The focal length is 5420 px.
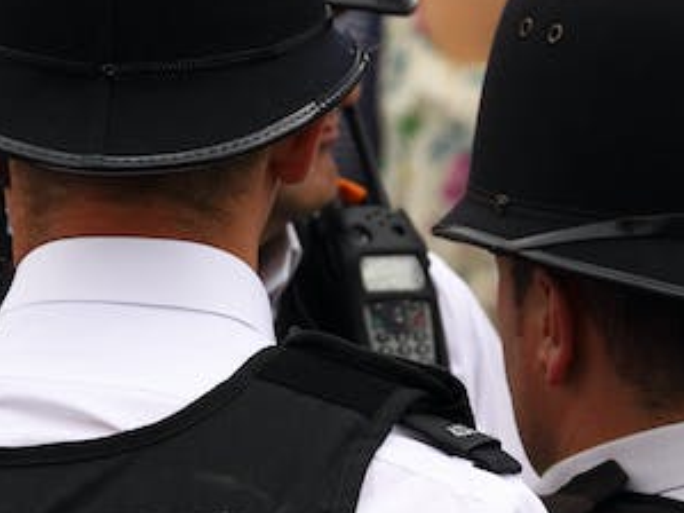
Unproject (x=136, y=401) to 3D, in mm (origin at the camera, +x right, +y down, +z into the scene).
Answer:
(-153, 108, 4036)

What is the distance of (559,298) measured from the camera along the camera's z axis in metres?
4.98

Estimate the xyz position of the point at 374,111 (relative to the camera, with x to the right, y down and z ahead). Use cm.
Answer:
(6, -25, 946)

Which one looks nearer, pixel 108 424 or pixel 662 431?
pixel 108 424

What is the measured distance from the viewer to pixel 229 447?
3.98 metres

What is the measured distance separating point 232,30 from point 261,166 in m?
0.12

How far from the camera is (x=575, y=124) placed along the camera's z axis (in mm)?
4975

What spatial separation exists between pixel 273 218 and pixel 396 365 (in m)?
2.31

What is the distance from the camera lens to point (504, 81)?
5.12m

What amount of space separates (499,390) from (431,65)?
2971 millimetres

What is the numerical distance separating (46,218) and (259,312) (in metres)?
0.18

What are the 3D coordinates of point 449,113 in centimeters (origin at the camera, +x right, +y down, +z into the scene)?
(19, -25, 968)

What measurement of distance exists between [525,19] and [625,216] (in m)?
0.26

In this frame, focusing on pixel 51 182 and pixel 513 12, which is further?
pixel 513 12

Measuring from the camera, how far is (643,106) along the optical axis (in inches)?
193

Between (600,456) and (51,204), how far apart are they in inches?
32.6

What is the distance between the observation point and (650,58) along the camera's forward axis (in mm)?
4883

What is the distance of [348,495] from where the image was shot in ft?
12.8

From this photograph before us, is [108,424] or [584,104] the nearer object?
[108,424]

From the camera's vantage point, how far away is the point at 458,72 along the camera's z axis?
978 centimetres

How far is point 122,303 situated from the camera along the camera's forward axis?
4.14 meters
